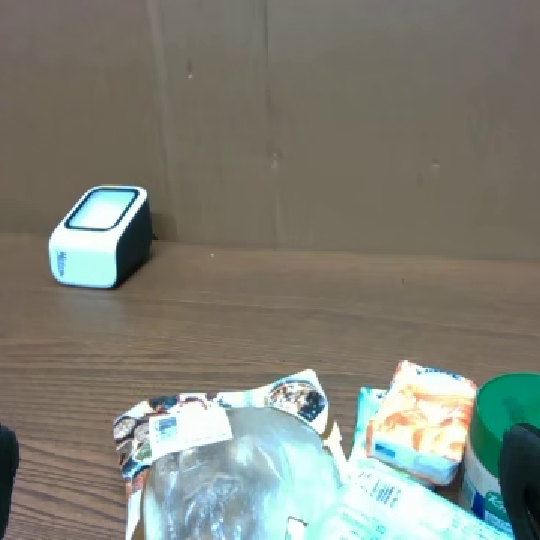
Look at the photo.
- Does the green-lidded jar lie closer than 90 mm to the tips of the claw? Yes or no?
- no
